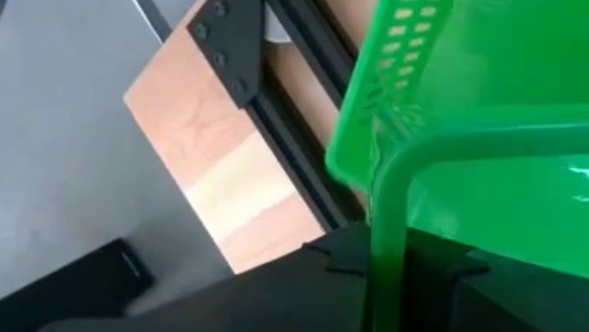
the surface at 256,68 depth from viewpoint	254 mm
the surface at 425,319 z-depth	67 mm
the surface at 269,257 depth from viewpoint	331 mm
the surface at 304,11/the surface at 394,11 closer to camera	The surface at 394,11
